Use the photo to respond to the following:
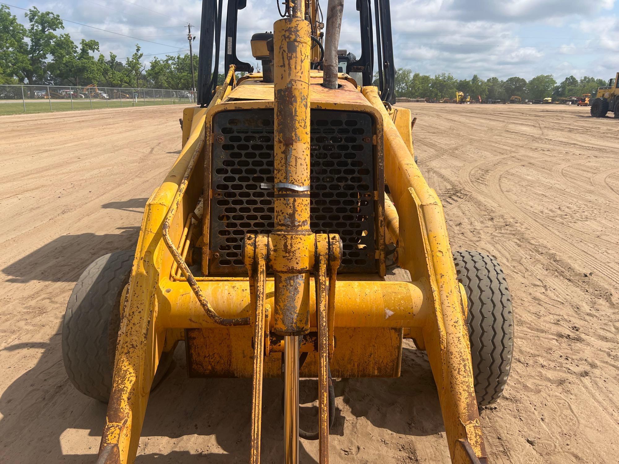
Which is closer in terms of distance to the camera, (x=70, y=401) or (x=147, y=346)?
(x=147, y=346)

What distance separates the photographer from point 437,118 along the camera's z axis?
25.8m

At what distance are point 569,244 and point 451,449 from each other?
4.97 meters

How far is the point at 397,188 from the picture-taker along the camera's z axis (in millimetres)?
2926

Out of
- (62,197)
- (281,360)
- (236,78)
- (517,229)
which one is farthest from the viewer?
(62,197)

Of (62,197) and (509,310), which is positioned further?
(62,197)

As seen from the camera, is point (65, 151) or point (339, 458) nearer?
point (339, 458)

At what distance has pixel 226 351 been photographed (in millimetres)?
2547

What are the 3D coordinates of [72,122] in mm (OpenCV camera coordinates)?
(-10413, -4816, 20578)

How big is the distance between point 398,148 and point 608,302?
2.97 meters

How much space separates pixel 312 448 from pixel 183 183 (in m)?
1.67

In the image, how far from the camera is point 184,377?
10.6ft

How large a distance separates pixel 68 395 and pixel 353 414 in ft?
6.13

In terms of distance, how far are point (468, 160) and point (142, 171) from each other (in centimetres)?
822

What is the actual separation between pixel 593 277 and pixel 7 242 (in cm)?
697

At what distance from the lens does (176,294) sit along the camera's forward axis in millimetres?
2260

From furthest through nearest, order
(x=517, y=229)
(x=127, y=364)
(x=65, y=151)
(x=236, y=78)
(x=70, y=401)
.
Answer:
1. (x=65, y=151)
2. (x=517, y=229)
3. (x=236, y=78)
4. (x=70, y=401)
5. (x=127, y=364)

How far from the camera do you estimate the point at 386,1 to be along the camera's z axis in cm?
427

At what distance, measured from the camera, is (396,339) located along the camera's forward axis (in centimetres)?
254

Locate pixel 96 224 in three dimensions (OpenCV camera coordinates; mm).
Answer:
(-3045, -104, 6699)

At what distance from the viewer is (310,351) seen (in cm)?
208

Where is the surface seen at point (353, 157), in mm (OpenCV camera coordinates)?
(262, -444, 2783)

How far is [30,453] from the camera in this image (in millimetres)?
2582
